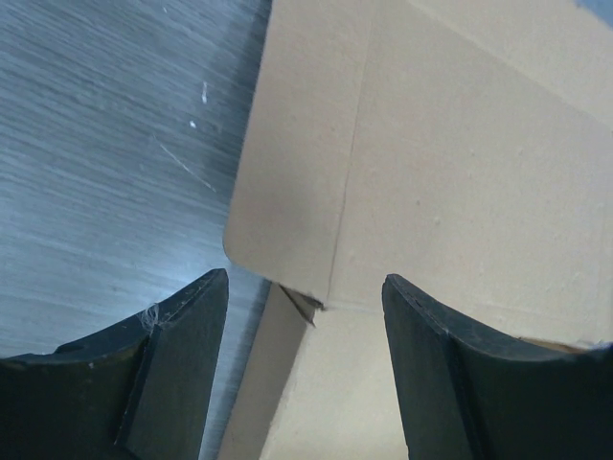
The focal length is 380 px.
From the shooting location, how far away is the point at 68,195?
0.603 ft

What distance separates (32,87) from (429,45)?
21.7 centimetres

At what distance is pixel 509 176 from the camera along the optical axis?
25.3 centimetres

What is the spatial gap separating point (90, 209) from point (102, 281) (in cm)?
4.0

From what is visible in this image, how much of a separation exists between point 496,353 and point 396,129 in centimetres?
16.4

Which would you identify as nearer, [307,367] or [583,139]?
[307,367]

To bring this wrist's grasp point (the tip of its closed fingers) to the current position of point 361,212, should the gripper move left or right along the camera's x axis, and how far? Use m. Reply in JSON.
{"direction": "right", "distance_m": 0.031}

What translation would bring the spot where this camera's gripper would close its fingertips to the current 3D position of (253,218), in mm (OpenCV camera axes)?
(-21, -23, 16)

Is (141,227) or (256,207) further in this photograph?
(141,227)

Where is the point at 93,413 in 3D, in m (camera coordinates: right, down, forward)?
(-0.034, 0.029, 0.059)

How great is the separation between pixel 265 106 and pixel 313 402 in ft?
0.698

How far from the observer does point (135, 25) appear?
0.175m

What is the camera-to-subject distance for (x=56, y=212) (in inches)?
7.24

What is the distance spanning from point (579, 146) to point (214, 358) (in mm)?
325

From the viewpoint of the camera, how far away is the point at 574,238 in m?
0.282

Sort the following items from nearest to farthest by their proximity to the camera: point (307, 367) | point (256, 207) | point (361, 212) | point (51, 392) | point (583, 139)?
point (51, 392) < point (256, 207) < point (361, 212) < point (307, 367) < point (583, 139)

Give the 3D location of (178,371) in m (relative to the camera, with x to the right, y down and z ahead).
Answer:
(-0.032, 0.035, 0.094)

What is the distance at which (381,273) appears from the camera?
7.90 inches

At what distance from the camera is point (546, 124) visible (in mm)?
282

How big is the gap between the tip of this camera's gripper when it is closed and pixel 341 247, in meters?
0.045

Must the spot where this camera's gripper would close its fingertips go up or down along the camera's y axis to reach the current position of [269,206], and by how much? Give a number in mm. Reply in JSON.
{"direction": "up", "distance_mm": 28}

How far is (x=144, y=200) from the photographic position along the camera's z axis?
197mm

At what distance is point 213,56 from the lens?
0.626 feet

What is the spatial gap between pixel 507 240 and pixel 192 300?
21.7 centimetres

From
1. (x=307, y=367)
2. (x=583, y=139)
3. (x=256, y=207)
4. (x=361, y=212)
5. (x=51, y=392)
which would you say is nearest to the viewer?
(x=51, y=392)

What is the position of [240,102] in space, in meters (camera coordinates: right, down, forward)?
(-0.036, -0.070, 0.202)

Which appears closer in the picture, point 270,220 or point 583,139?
point 270,220
